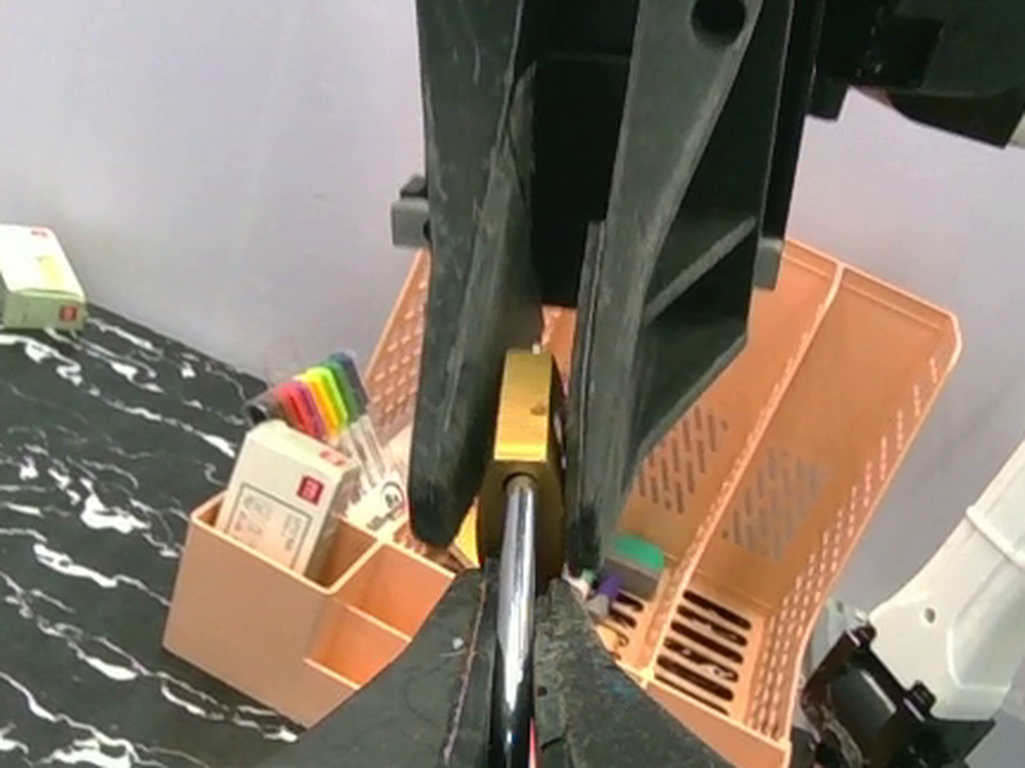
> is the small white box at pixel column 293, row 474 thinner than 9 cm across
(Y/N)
Y
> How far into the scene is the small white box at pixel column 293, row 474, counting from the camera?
Its depth is about 523 mm.
